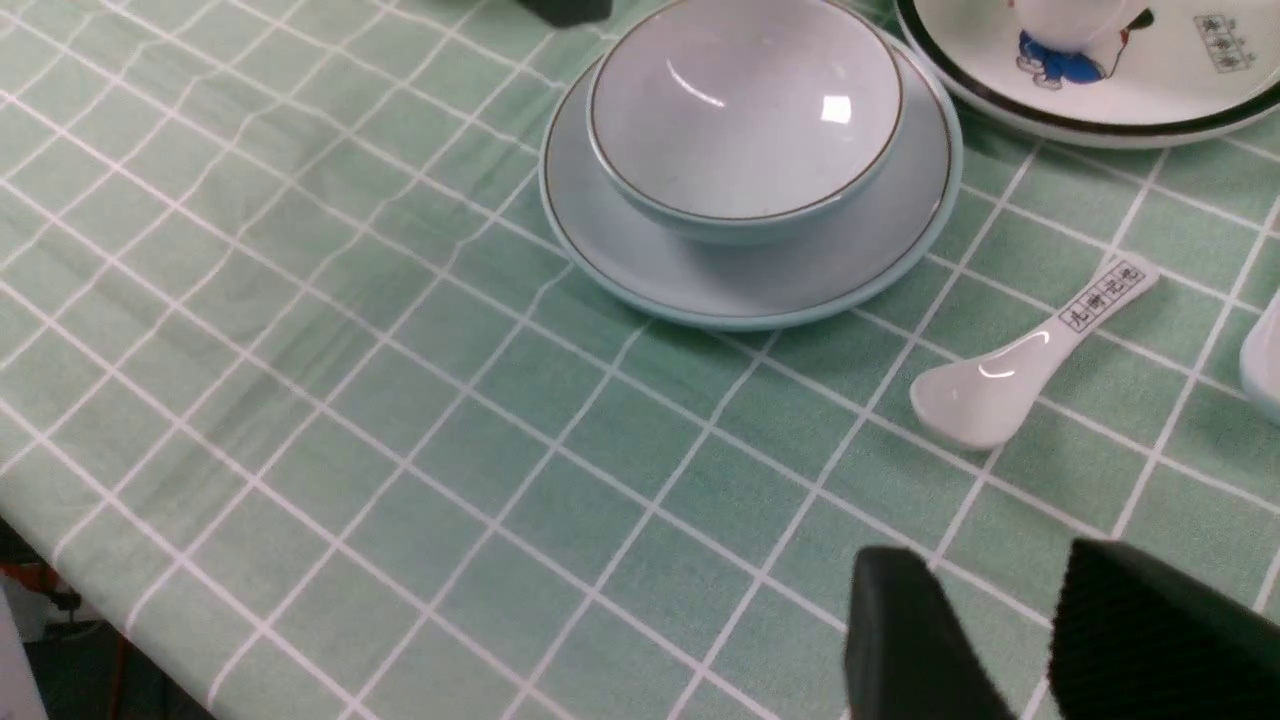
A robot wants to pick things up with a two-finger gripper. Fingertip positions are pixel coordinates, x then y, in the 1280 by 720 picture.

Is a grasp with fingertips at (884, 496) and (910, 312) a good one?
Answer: No

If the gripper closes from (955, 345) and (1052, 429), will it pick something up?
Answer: Yes

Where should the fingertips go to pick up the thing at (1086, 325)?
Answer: [[1000, 321], [1081, 400]]

